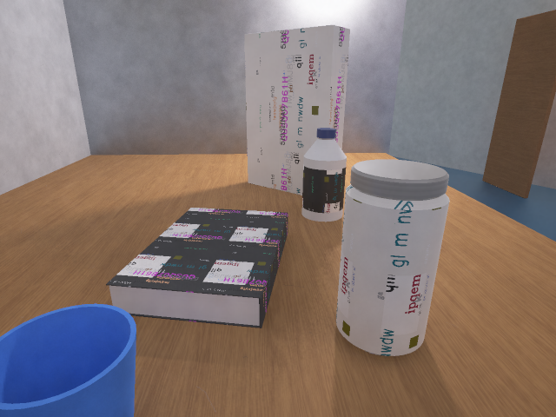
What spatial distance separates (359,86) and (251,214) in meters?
0.730

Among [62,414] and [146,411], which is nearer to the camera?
[62,414]

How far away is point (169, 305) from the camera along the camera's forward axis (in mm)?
324

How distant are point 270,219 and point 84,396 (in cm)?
33.6

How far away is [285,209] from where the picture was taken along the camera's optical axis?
0.613 meters

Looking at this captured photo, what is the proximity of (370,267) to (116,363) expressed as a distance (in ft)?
0.574

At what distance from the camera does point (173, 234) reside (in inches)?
16.97

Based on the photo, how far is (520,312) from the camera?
34.0cm

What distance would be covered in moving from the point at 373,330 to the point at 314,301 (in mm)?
91

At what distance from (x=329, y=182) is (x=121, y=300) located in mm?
336

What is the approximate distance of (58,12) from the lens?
90.3cm

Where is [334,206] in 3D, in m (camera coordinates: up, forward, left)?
(0.003, 0.555, -0.092)

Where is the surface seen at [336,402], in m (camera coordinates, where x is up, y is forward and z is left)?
(-0.136, 0.242, -0.041)

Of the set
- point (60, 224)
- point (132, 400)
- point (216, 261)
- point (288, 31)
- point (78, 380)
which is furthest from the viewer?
point (288, 31)

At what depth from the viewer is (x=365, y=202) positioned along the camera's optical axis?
0.811 feet

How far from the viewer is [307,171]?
547mm

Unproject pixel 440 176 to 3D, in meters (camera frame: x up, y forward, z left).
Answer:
(0.022, 0.240, -0.112)

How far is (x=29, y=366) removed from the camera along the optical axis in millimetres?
204

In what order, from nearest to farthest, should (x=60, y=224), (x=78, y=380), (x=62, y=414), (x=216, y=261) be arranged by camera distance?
(x=62, y=414) → (x=78, y=380) → (x=216, y=261) → (x=60, y=224)

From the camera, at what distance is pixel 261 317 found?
1.022 feet

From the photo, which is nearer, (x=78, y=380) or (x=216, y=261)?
(x=78, y=380)

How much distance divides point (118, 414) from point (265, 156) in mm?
583

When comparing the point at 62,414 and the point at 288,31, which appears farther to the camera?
the point at 288,31
